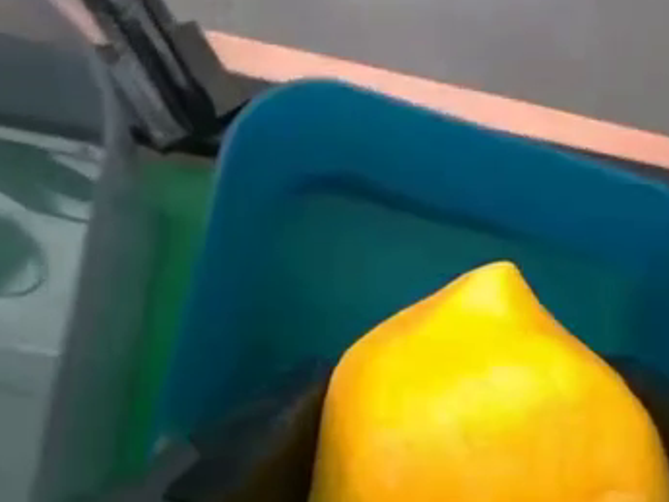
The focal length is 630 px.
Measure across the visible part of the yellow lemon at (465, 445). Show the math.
Actual span ≈ 4.4 cm
Endpoints: (317, 445), (662, 445)
Apparent span = 662 - 317 = 345 px
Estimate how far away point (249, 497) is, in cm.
6.9
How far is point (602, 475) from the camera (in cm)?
7.3
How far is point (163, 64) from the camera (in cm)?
15.5
